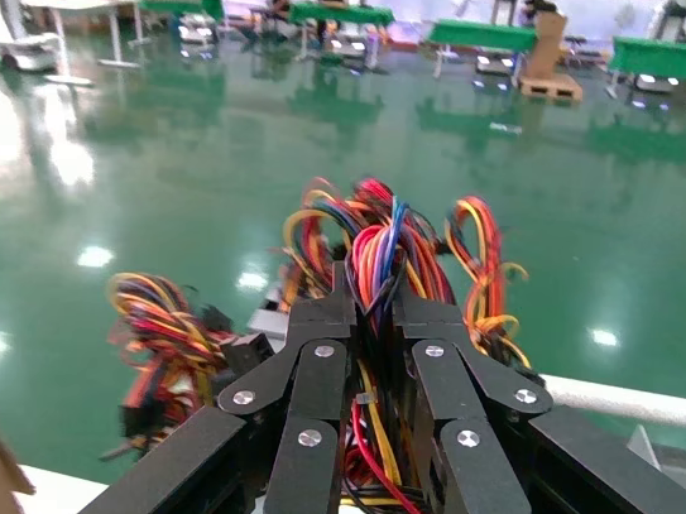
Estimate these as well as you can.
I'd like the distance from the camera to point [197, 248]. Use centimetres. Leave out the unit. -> 259.1
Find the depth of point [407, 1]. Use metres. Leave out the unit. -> 7.461
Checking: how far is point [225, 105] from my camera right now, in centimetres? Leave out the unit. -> 471.7
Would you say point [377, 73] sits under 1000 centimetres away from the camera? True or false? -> True
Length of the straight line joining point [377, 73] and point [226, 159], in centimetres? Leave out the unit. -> 310.9
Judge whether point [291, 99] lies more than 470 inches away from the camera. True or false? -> False
